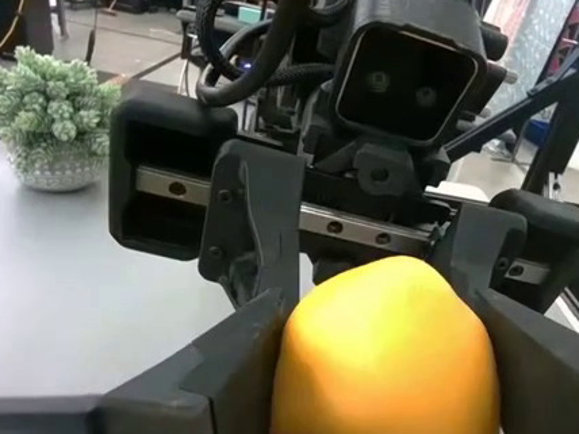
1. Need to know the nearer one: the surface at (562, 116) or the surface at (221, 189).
the surface at (221, 189)
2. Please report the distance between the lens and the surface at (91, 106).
47.6 cm
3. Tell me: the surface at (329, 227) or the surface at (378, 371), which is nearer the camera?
the surface at (378, 371)
